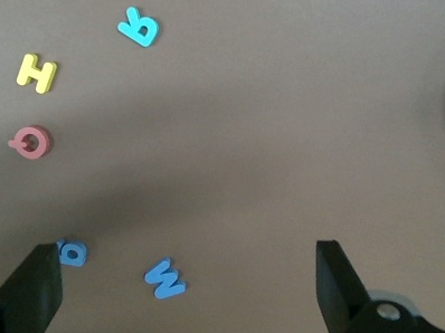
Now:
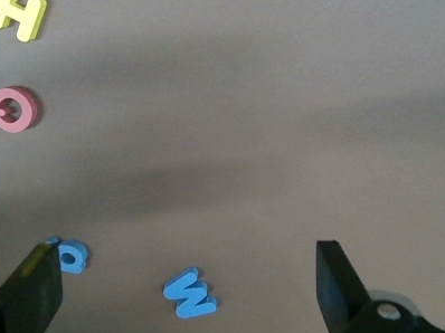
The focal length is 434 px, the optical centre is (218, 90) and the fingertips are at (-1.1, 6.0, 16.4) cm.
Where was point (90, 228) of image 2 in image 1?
[90, 231]
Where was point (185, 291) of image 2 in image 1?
[161, 276]
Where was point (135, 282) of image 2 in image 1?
[124, 270]
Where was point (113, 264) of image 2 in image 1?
[107, 257]
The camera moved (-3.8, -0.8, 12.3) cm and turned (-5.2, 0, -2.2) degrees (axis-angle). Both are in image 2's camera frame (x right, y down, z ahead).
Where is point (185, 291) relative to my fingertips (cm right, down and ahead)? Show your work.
Match in image 1: (161, 276)
Lens distortion: small
With the camera's turn undone = (161, 276) rotated by (5.2, 0, 2.2) degrees = (157, 229)
Shift in y = 229 - 291 = -62 px
Pixels from centre = 229 - 90 = 139 px
Depth = (focal length * move down - pixels from centre * move ahead) / shift = (434 * (-0.8) - 139 * 12.3) / (-62) = (-347.2 - 1709.7) / (-62) = -2056.9 / (-62) = 33.2 cm
Right of the camera = (x - centre x) * depth / focal length = (185 - 218) * 33.2 / 434 = -2.5 cm
Down from the camera = (y - centre y) * depth / focal length = (291 - 90) * 33.2 / 434 = 15.4 cm
From the fingertips = (right, down, depth) - fingertips = (-2.5, 15.4, 33.2) - (-1.1, 6.0, 16.4) = (-1.4, 9.4, 16.8) cm
Would closing now pinch that exact spot? no
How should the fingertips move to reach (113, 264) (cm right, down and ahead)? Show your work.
Match in image 1: (107, 257)
Lens distortion: small
With the camera's turn undone = (107, 257) rotated by (5.2, 0, 2.2) degrees = (105, 209)
Shift in y = 209 - 264 = -55 px
Pixels from centre = 209 - 90 = 119 px
Depth = (focal length * move down - pixels from centre * move ahead) / shift = (434 * (-0.8) - 119 * 12.3) / (-55) = (-347.2 - 1463.7) / (-55) = -1810.9 / (-55) = 32.9 cm
Right of the camera = (x - centre x) * depth / focal length = (113 - 218) * 32.9 / 434 = -8.0 cm
Down from the camera = (y - centre y) * depth / focal length = (264 - 90) * 32.9 / 434 = 13.2 cm
From the fingertips = (right, down, depth) - fingertips = (-8.0, 13.2, 32.9) - (-1.1, 6.0, 16.4) = (-6.9, 7.2, 16.5) cm
Would closing now pinch that exact spot? no
